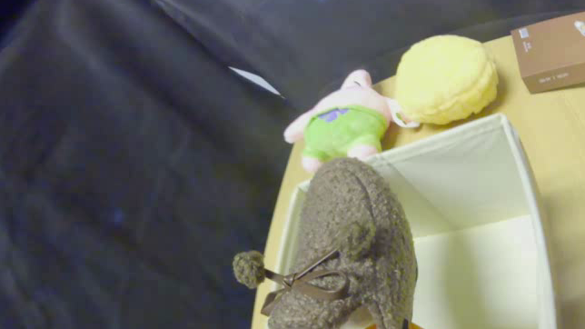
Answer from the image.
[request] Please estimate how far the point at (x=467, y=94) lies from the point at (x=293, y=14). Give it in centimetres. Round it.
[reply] 58
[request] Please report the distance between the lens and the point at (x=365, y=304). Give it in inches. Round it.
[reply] 4
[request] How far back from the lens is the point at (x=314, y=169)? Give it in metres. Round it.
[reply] 0.50
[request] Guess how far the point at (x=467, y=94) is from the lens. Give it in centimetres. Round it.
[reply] 33
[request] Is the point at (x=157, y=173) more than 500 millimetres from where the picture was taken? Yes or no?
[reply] yes
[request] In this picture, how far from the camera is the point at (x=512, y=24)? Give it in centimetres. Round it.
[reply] 51
